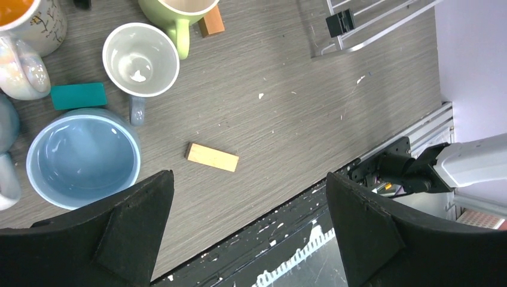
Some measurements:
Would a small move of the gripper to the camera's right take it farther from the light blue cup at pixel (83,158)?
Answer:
yes
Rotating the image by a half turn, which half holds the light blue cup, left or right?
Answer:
right
